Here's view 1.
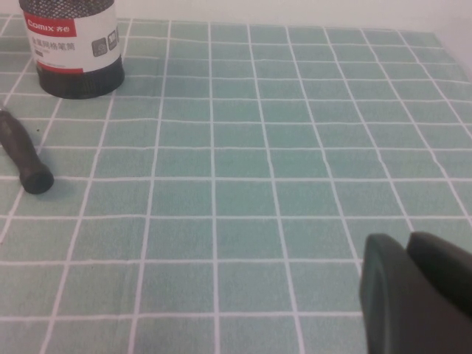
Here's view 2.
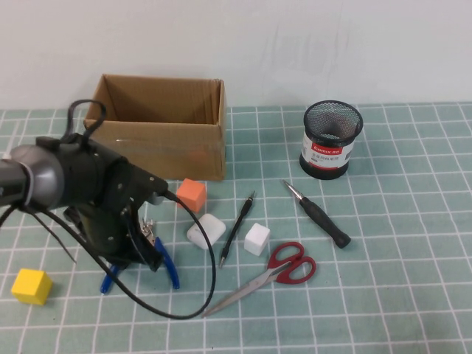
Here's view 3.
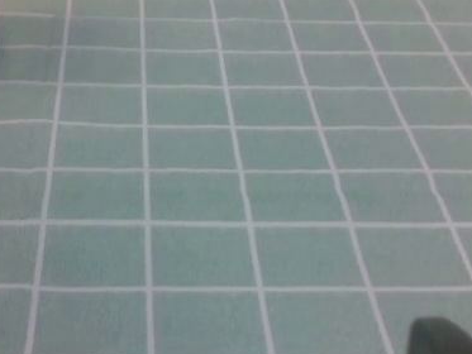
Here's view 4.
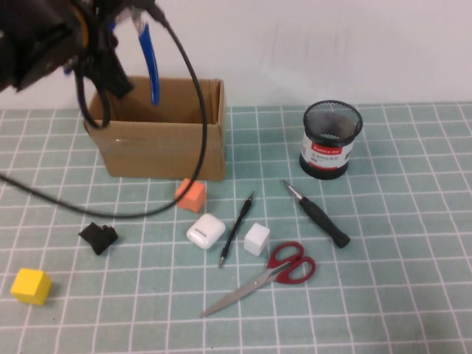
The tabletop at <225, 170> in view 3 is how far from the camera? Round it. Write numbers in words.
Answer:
sixteen inches
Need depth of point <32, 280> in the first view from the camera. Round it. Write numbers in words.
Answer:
eleven inches
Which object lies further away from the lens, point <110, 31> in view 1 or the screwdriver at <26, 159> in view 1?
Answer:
point <110, 31> in view 1
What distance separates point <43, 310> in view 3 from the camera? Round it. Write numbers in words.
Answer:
twelve inches
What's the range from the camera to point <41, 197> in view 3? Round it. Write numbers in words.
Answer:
fifteen inches
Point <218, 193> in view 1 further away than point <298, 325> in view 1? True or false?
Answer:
true
